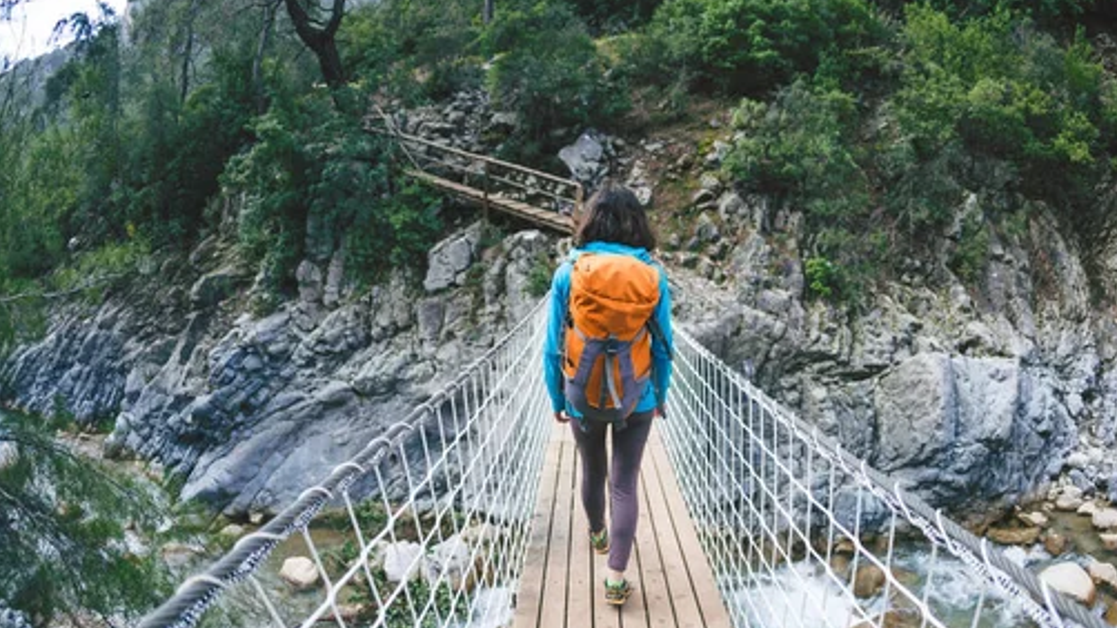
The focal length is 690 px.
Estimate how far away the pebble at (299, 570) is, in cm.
510.0
